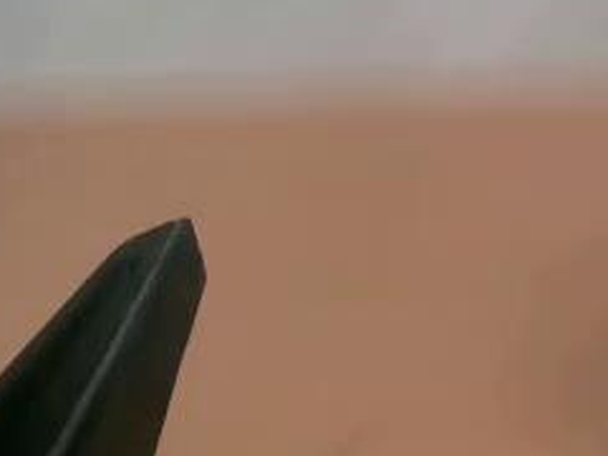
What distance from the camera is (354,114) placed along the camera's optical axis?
794mm

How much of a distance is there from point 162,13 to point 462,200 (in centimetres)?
37.4

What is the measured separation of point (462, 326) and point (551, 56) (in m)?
0.423

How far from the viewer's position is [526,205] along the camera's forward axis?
62.2 centimetres

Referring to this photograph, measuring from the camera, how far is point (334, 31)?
0.830m

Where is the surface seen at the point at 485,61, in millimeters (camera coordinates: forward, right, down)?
(834, 189, -172)

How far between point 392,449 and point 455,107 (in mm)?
434

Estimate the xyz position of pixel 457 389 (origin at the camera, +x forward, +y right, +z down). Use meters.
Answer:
(0.466, 0.090, 0.094)

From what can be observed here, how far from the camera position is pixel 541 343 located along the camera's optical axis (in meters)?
0.487

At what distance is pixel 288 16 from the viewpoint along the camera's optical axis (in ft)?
2.711

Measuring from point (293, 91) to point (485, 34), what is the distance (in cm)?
20.2

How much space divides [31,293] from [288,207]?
0.194 metres

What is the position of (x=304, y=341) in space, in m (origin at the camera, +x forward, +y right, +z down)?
(0.519, 0.002, 0.071)

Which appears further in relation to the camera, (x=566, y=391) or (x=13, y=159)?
(x=13, y=159)

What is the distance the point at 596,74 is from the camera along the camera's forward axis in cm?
82.5

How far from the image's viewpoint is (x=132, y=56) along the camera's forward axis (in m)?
0.867

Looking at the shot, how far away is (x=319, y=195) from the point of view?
0.671m

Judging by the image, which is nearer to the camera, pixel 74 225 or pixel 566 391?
pixel 566 391

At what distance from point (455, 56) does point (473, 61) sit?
19mm

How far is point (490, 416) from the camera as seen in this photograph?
44.3 cm
